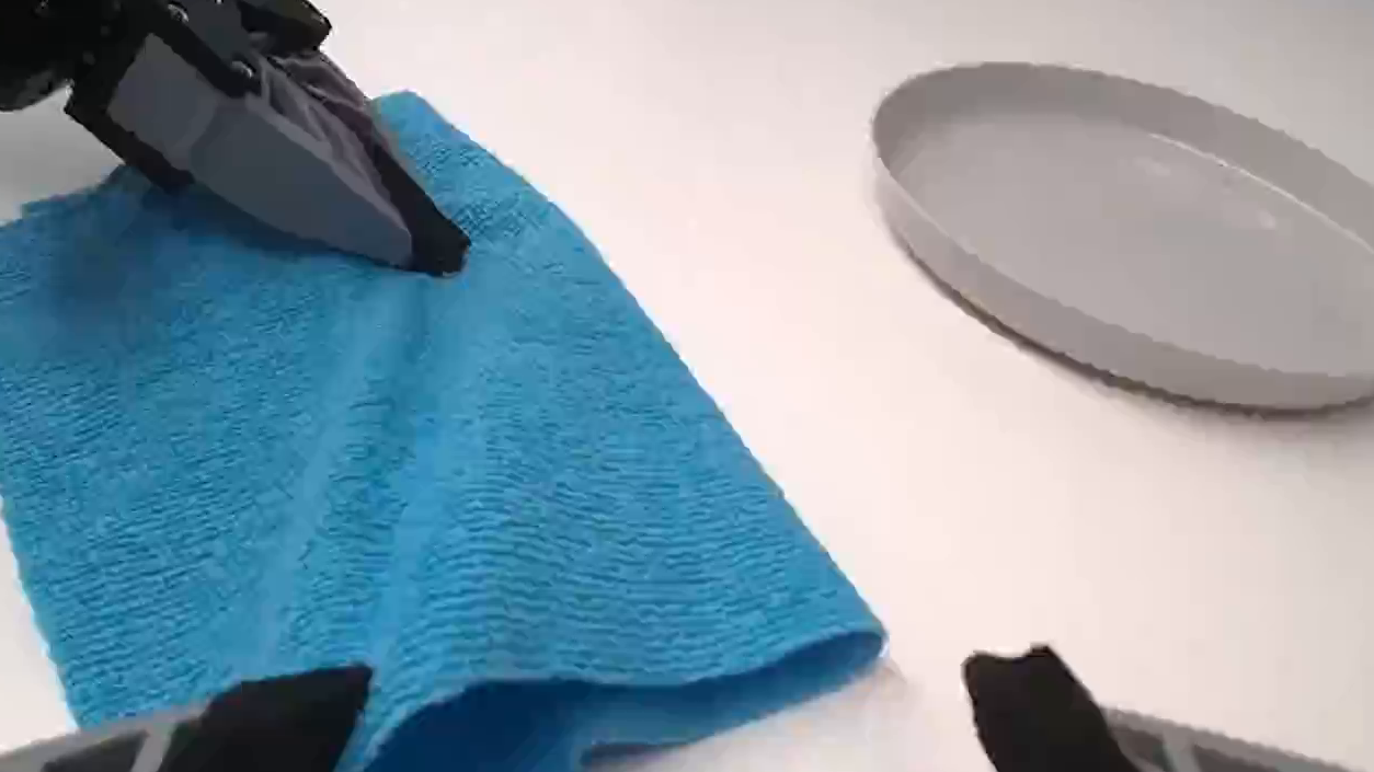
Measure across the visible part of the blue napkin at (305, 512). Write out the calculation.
Physical span ≈ 13.9 cm
Opposite edges: (52, 654), (649, 321)
Span in pixels = sqrt((649 - 52)^2 + (654 - 321)^2) = 684 px
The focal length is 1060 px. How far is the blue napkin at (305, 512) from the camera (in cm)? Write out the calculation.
Distance = focal length * physical span / span in pixels = 1060 * 13.9 / 684 = 21.5 cm
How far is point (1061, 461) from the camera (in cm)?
24.4
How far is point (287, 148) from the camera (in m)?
0.240
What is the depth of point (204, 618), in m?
0.183
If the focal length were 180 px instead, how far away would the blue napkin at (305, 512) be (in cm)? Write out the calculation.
Distance = focal length * physical span / span in pixels = 180 * 13.9 / 684 = 3.7 cm
